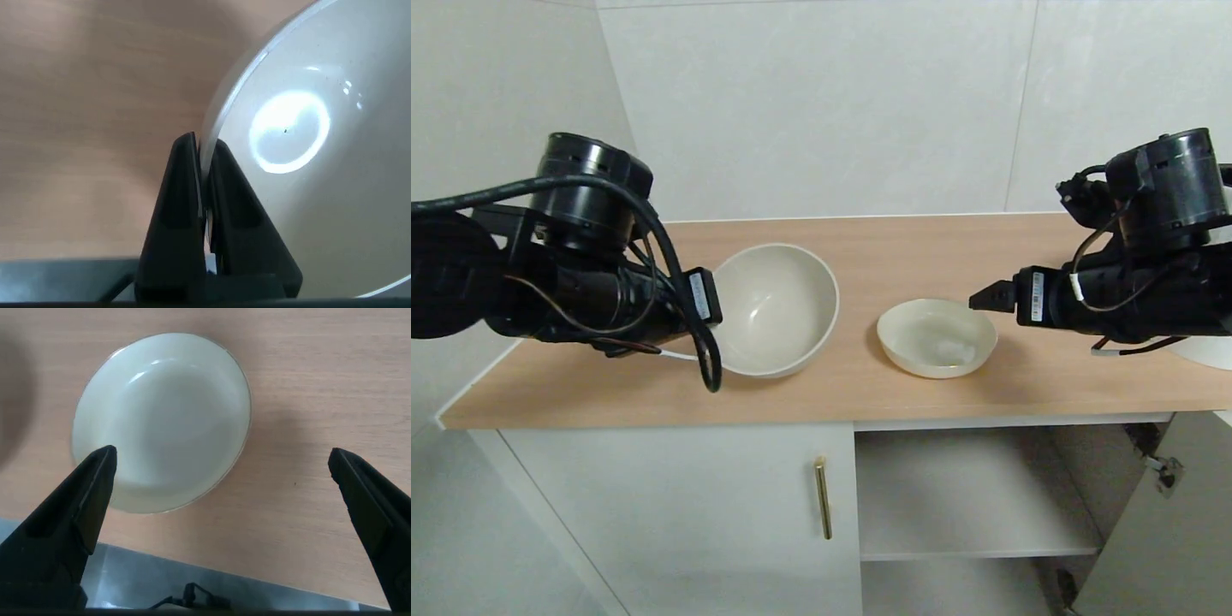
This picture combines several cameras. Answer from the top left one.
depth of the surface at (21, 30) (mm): 127
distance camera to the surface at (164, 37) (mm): 158
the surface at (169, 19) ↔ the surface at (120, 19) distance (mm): 29
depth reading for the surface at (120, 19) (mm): 149
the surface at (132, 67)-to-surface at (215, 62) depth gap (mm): 23
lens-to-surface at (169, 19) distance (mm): 162
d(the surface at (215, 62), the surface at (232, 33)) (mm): 26
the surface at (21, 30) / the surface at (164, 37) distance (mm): 72
